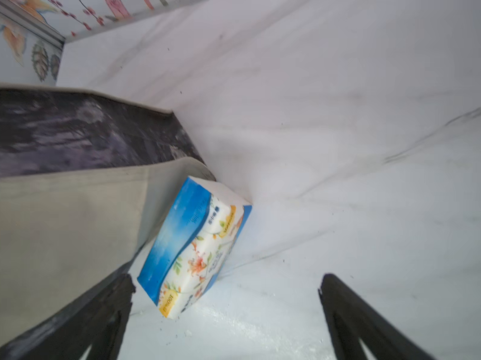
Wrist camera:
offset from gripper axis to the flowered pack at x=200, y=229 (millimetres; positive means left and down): [27, 54]
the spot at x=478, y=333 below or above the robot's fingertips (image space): below
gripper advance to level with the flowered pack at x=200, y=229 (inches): 3.9
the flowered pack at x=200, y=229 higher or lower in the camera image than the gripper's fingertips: higher
